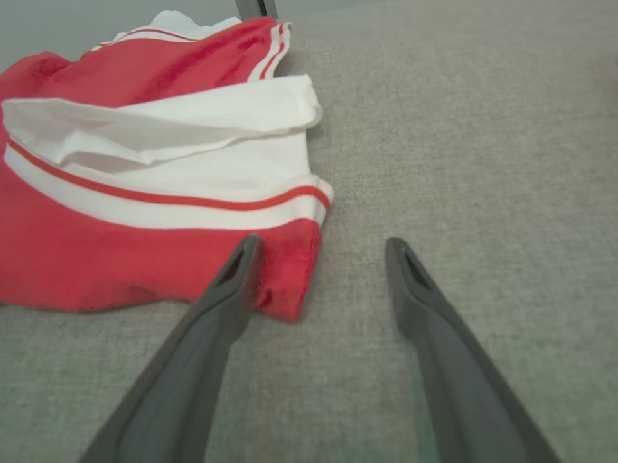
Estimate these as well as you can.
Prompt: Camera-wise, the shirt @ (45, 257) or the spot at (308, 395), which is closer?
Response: The nearer one is the spot at (308, 395).

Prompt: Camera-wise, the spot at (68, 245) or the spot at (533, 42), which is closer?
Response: The nearer one is the spot at (68, 245).

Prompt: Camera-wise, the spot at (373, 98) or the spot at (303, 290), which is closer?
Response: The nearer one is the spot at (303, 290).

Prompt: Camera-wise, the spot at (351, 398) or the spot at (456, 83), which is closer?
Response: The nearer one is the spot at (351, 398).

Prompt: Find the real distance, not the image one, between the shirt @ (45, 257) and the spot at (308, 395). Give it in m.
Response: Looks like 0.111 meters.

